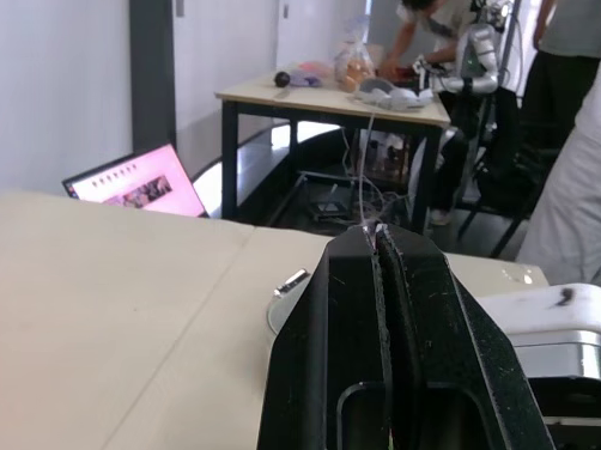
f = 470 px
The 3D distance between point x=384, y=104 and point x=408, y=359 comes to 157.6 centimeters.
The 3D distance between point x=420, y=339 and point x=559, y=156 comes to 107.0 centimeters.
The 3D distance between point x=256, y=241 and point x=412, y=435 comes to 58.7 centimeters.
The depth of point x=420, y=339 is 6.3 centimeters.
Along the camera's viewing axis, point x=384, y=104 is 155.6 centimeters out.
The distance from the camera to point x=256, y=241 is 64.5 centimeters.
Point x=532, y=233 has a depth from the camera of 102.8 centimeters.
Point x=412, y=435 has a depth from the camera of 6.3 centimeters.
